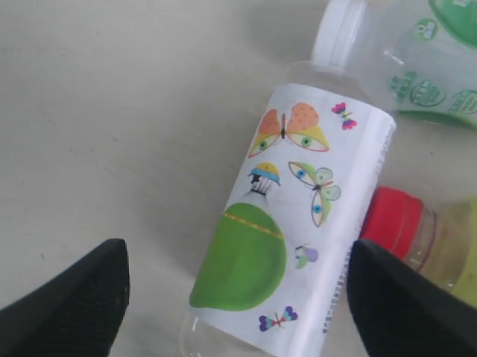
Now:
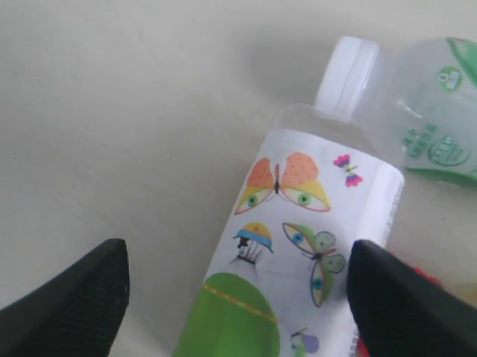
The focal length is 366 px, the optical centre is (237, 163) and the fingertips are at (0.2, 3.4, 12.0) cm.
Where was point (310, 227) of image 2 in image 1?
[311, 164]
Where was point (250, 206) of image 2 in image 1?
[261, 149]
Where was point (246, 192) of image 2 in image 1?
[257, 138]
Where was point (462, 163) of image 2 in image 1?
[440, 104]
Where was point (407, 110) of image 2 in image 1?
[392, 59]
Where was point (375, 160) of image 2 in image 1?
[367, 106]
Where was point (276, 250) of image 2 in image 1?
[283, 183]
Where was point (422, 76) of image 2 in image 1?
[403, 28]
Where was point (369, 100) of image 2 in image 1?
[358, 52]
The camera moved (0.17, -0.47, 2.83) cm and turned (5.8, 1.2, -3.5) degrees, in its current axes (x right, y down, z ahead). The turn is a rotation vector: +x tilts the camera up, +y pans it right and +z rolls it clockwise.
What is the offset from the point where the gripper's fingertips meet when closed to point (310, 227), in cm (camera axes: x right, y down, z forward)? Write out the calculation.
In image 1: (311, 164)
Lens distortion: small
Corrected for the turn = (311, 164) rotated by (-5.8, -1.2, 3.5) degrees = (302, 205)
Parallax in y = 205 - 227 = -22 px
Pixels from centre = 205 - 163 = 42 px
Depth = (focal length * move down - pixels from centre * move ahead) / parallax = (366 * (-0.47) - 42 * 2.83) / (-22) = (-172.02 - 118.86) / (-22) = -290.88 / (-22) = 13.2 cm
Right of the camera = (x - centre x) * depth / focal length = (310 - 237) * 13.2 / 366 = 2.6 cm
Down from the camera = (y - centre y) * depth / focal length = (227 - 163) * 13.2 / 366 = 2.3 cm
Offset = (right, down, depth) - fingertips = (2.6, 2.3, 13.2) - (0.2, 3.4, 12.0) = (2.4, -1.1, 1.2) cm
Between the fingers? maybe
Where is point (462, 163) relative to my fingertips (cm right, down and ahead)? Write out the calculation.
In image 1: (440, 104)
Lens distortion: small
Corrected for the turn = (440, 104) rotated by (-5.8, -1.2, 3.5) degrees = (430, 154)
Parallax in x = 430 - 462 = -32 px
Pixels from centre = 430 - 237 = 193 px
Depth = (focal length * move right - pixels from centre * move ahead) / parallax = (366 * 0.17 - 193 * 2.83) / (-32) = (62.22 - 546.19) / (-32) = -483.97 / (-32) = 15.1 cm
Right of the camera = (x - centre x) * depth / focal length = (462 - 237) * 15.1 / 366 = 9.3 cm
Down from the camera = (y - centre y) * depth / focal length = (163 - 163) * 15.1 / 366 = 0.0 cm
Offset = (right, down, depth) - fingertips = (9.3, 0.0, 15.1) - (0.2, 3.4, 12.0) = (9.1, -3.4, 3.1) cm
Between the fingers? no
